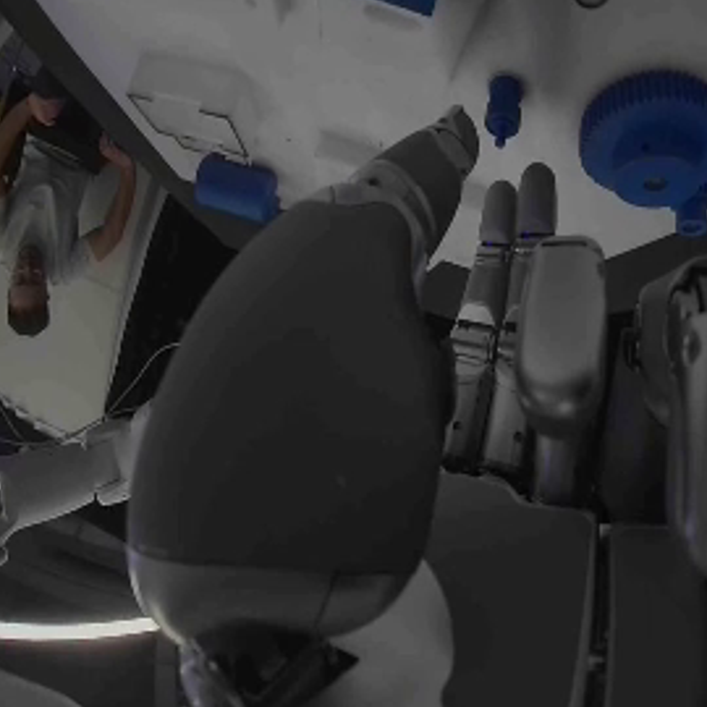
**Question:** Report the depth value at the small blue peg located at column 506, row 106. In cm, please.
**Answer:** 9.9 cm

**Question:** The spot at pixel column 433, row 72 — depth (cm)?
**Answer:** 10.6 cm

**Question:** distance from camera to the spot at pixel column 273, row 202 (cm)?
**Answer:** 26.5 cm

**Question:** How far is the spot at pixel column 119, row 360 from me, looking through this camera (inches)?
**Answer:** 52.9 in

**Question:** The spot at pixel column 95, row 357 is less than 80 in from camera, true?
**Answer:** yes

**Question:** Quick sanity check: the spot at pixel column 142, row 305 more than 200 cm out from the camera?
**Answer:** no

